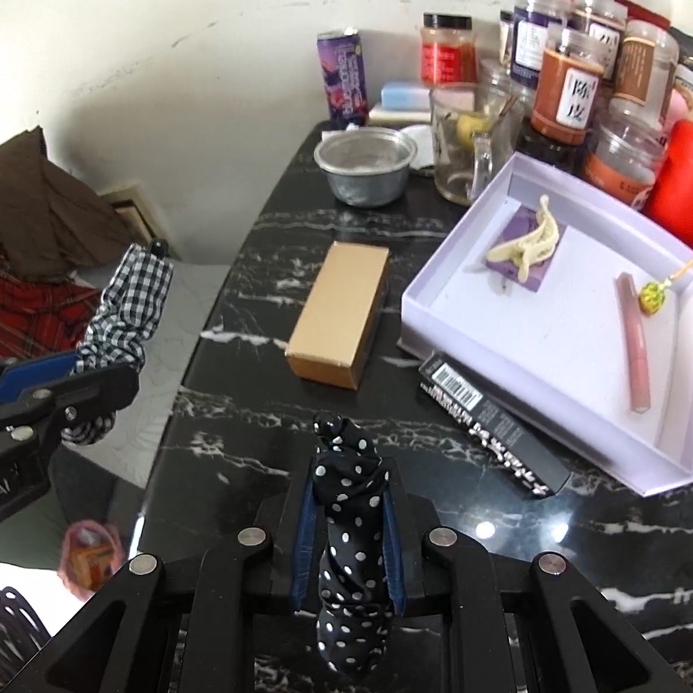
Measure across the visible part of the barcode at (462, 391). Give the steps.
True span ≈ 3.2 cm
Endpoints: (437, 370), (476, 404)
Apparent span = √((476 - 437)² + (404 - 370)²) = 52 px
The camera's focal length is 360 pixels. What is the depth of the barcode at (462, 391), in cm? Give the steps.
Depth = focal length · true span / apparent span = 360 · 3.2 / 52 = 22.2 cm
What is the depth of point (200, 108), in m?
0.454
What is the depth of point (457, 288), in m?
0.271
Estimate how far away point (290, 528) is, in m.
0.084
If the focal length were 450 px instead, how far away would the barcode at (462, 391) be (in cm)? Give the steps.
Depth = focal length · true span / apparent span = 450 · 3.2 / 52 = 27.7 cm
